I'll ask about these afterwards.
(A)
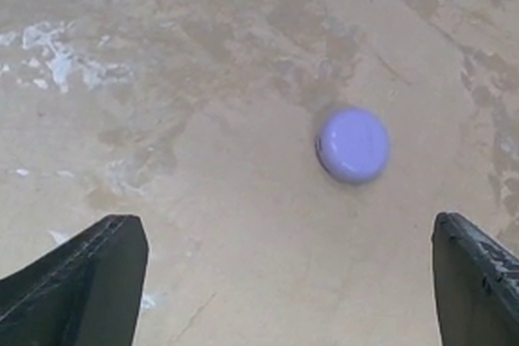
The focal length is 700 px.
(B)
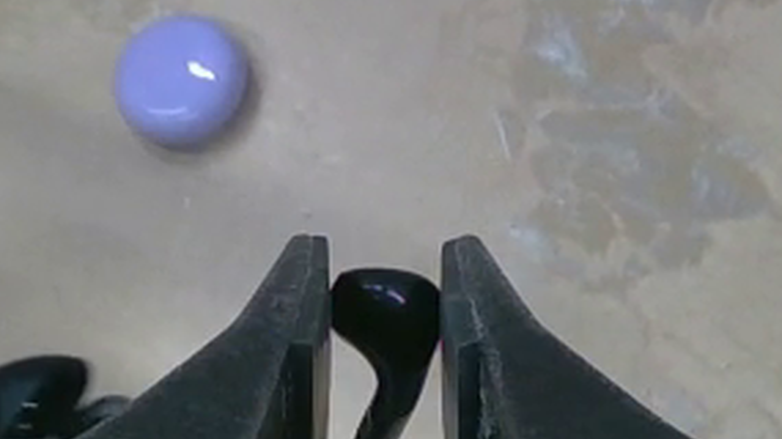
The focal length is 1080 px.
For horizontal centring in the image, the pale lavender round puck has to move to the right.
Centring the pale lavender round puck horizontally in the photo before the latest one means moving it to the left.
